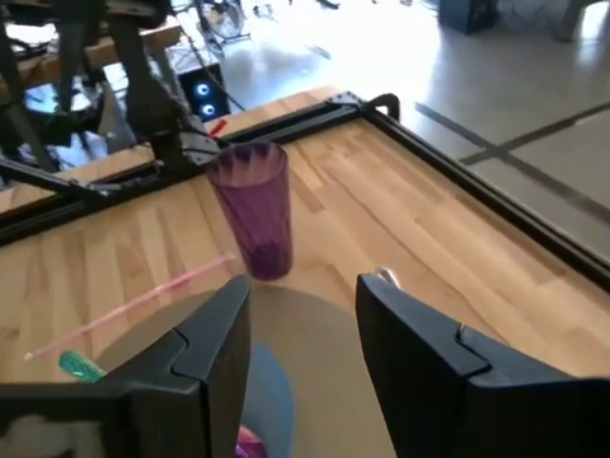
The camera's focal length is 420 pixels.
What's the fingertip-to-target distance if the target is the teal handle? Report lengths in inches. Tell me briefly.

The teal handle is located 13.0 inches from the end effector's fingertips.

